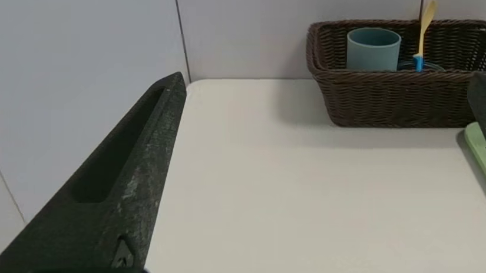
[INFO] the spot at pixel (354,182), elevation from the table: 0cm.
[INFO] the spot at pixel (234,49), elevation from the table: 5cm.
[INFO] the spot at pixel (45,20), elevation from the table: 20cm.
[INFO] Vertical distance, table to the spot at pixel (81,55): 15cm.
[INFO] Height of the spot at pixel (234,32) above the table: 9cm.
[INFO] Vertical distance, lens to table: 30cm.
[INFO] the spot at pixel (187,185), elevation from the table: 0cm.
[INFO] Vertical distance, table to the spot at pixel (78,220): 25cm.
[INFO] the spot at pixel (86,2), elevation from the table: 20cm.
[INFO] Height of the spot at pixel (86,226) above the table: 25cm.
